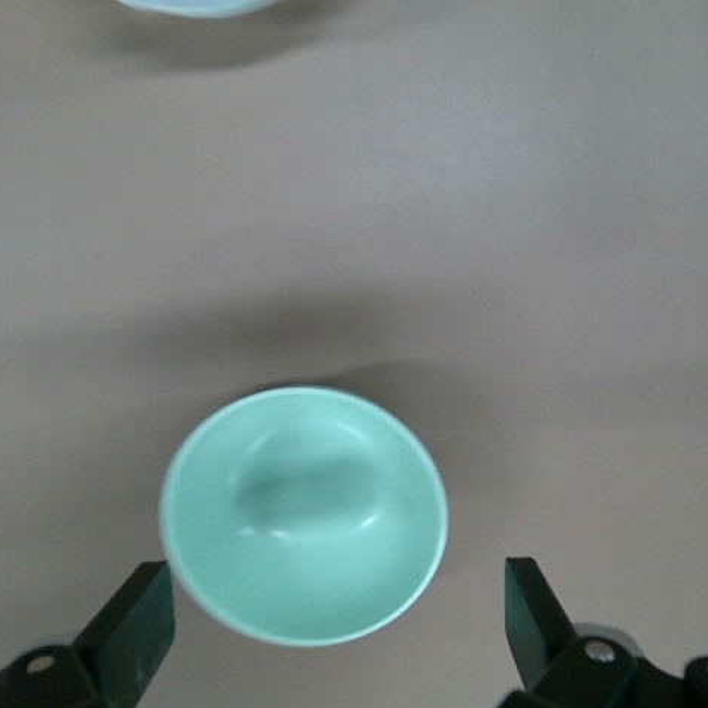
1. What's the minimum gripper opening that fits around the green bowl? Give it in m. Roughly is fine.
Approximately 0.14m
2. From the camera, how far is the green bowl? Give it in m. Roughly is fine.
Approximately 0.32m
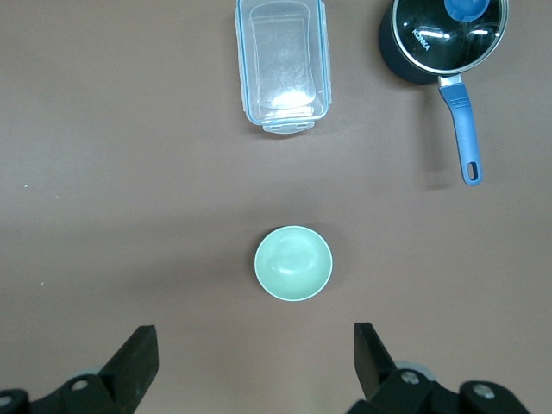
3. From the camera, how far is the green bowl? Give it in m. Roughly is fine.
Approximately 0.62m
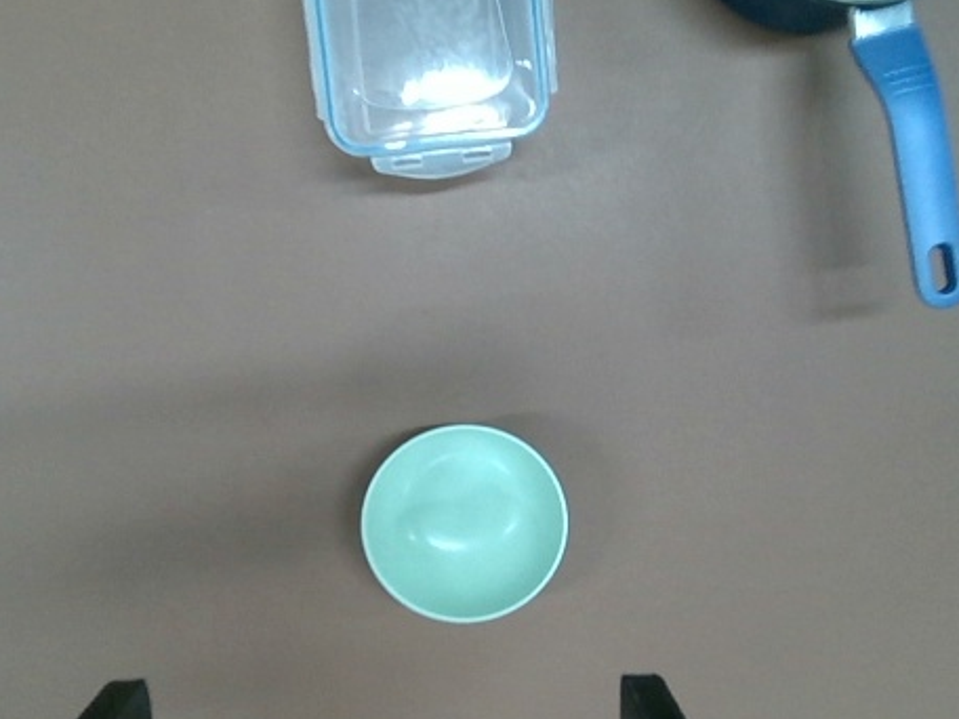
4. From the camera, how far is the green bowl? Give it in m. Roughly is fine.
Approximately 0.57m
